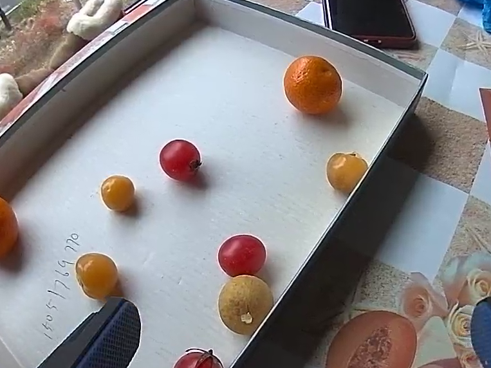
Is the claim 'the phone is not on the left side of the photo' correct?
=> yes
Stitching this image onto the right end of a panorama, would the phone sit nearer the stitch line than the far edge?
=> no
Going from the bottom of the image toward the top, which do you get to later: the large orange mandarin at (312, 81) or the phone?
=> the phone
